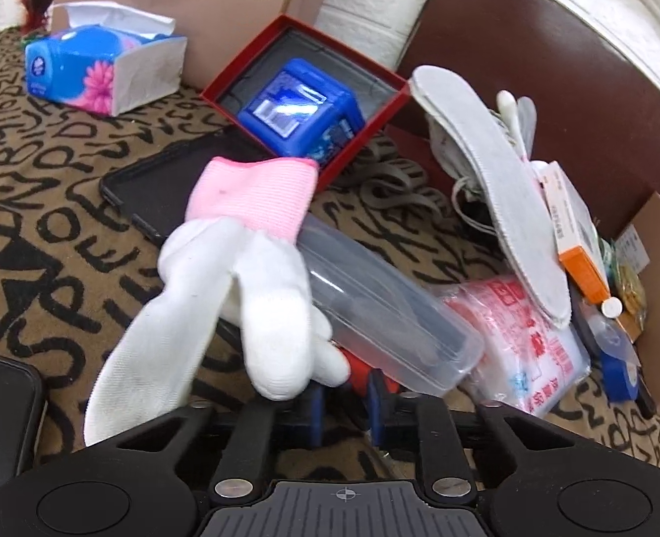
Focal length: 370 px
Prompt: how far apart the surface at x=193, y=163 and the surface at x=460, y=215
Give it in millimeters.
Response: 199 millimeters

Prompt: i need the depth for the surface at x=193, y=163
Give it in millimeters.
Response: 232 millimeters

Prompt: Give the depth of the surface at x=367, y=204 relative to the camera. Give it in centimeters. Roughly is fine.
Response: 27 centimeters

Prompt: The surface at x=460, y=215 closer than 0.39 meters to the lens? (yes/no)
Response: yes

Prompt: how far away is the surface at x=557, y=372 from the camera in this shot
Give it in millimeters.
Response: 189 millimeters

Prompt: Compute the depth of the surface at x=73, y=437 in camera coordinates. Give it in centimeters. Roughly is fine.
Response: 10 centimeters

